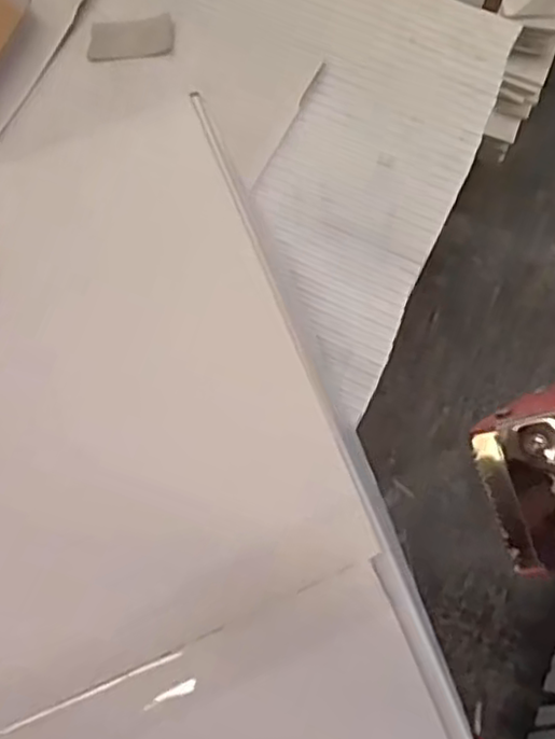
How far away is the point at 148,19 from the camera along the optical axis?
0.60 meters

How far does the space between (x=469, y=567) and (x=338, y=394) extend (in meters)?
0.66

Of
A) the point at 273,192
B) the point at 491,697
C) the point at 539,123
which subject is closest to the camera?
the point at 273,192

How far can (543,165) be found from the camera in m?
1.20

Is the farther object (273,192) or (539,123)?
(539,123)

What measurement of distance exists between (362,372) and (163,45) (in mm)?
334

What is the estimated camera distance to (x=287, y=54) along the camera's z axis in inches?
24.65

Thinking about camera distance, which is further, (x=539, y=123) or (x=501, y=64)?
(x=539, y=123)

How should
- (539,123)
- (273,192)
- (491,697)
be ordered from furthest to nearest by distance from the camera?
1. (539,123)
2. (491,697)
3. (273,192)

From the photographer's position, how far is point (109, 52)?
0.61 metres

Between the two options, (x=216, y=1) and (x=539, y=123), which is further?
(x=539, y=123)

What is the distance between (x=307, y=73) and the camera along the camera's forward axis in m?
0.62

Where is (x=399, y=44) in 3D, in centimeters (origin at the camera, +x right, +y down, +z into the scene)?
(11.1, -29.7, 61.6)

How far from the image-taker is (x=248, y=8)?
634mm

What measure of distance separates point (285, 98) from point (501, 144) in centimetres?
50.3

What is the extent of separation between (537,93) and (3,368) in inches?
32.83

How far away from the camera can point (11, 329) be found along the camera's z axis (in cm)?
30.0

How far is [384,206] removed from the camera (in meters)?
0.59

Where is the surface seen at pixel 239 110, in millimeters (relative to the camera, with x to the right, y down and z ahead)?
(-33, -227, 605)

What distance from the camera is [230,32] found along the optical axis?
62.7cm

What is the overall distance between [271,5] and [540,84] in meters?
0.43

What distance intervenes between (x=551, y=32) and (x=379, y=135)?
1.403 ft

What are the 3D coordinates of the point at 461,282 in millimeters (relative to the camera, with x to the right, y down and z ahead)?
(310, -148, 1181)
